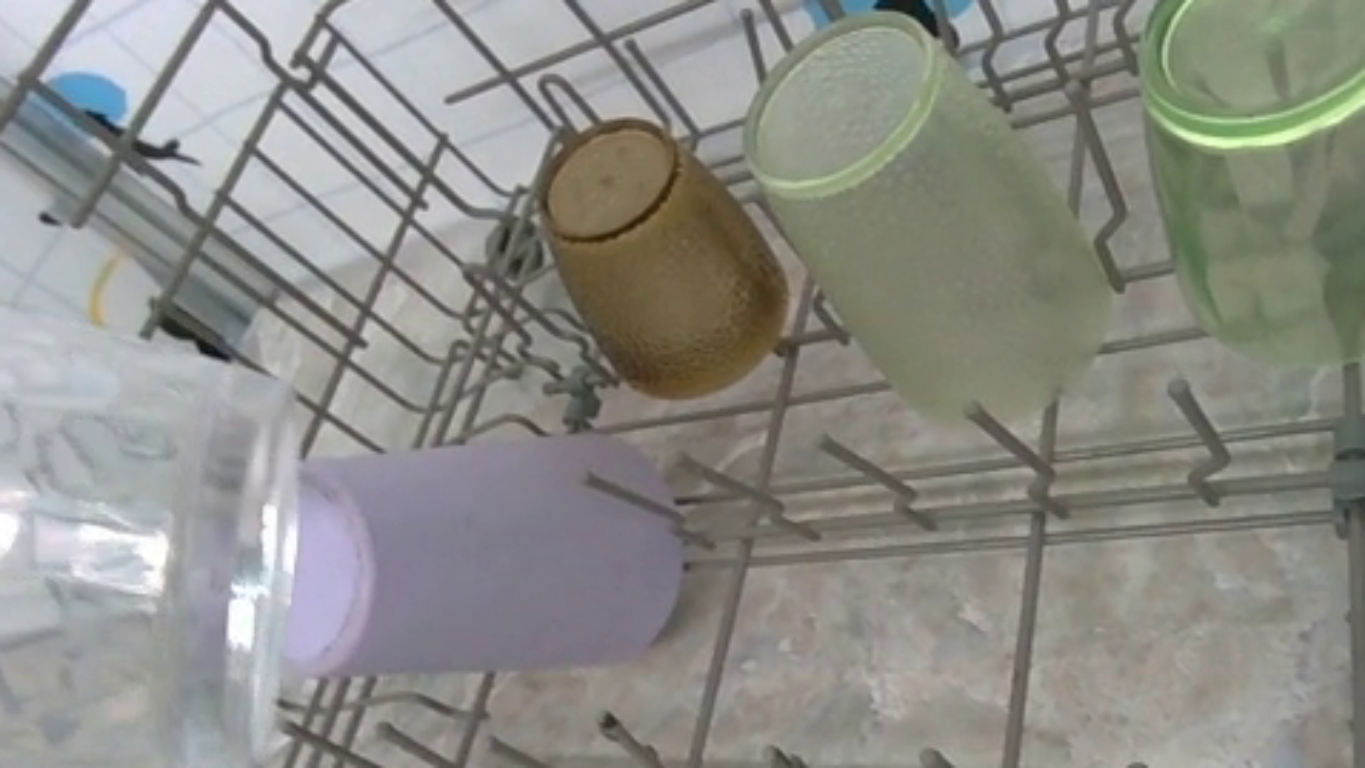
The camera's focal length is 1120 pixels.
| max dimension of the amber tumbler near (x=675, y=284) | 9.7 centimetres. |
| approx. length of the pale green tumbler near (x=929, y=226) | 12.8 centimetres. |
| true width of the pale green tumbler near (x=929, y=226) | 6.7 centimetres. |
| depth at the pale green tumbler near (x=929, y=226) | 29.0 centimetres. |
| range to the amber tumbler near (x=675, y=284) | 36.4 centimetres. |
| estimated width of the amber tumbler near (x=675, y=284) | 6.4 centimetres. |
